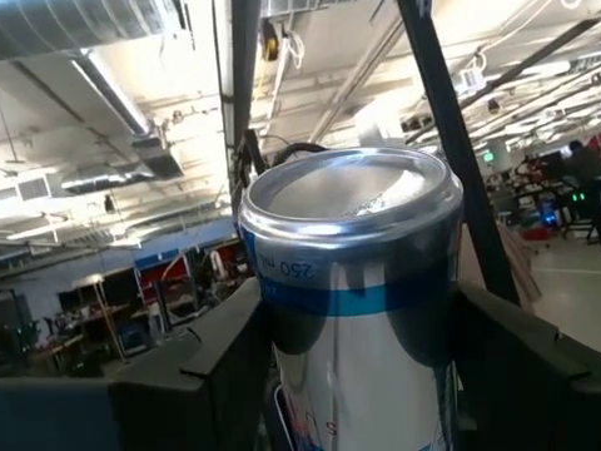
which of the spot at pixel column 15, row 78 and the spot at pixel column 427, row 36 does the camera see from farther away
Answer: the spot at pixel column 15, row 78
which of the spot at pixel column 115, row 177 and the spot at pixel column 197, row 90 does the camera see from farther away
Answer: the spot at pixel column 115, row 177
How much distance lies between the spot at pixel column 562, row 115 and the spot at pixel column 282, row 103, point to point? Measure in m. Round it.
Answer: ~2.9 meters
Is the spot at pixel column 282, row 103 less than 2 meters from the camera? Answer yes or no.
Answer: no
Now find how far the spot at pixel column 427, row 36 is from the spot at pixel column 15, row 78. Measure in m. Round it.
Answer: ~3.3 meters
